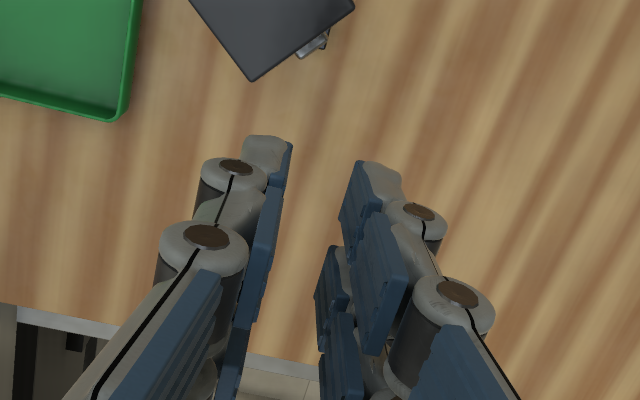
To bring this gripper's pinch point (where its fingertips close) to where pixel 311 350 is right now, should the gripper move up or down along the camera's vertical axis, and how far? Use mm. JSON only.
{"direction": "down", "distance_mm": 130}

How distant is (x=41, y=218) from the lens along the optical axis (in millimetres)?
479

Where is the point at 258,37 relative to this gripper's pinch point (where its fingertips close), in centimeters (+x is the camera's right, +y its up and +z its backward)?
(-2.2, 8.6, -9.7)

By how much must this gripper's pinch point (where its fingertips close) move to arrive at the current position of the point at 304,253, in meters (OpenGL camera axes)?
(-0.009, -0.033, -0.349)

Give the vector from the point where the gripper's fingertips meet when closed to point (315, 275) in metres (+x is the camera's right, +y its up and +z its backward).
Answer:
(0.000, -0.053, -0.359)

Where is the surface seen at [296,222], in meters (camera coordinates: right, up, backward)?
(-0.020, -0.019, -0.485)

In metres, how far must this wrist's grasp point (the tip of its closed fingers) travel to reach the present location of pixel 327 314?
0.017

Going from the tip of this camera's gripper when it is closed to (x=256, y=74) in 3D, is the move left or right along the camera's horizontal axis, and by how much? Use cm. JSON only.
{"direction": "left", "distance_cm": 2.4}

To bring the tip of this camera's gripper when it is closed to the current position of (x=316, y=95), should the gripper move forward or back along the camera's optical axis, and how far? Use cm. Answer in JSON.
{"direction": "forward", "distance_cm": 29.3}

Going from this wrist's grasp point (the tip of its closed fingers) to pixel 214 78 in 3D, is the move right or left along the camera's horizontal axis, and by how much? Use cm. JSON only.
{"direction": "left", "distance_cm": 7.7}

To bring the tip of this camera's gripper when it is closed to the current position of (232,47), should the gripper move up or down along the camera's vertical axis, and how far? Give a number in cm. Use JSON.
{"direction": "up", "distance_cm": 8.2}

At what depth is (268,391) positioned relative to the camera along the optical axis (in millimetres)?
1740

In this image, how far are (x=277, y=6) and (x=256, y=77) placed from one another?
3.2 centimetres

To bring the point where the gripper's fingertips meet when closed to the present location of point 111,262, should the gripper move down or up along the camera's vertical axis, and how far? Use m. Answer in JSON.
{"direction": "down", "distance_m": 0.041}

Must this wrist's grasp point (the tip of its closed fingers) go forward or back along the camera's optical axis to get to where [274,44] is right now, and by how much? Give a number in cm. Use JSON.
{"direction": "forward", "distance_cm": 9.8}

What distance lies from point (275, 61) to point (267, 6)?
0.92 inches

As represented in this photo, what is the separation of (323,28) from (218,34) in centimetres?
4.6

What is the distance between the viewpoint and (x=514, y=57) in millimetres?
432

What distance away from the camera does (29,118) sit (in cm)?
44.4

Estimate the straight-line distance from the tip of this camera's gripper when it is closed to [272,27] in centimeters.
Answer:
13.2
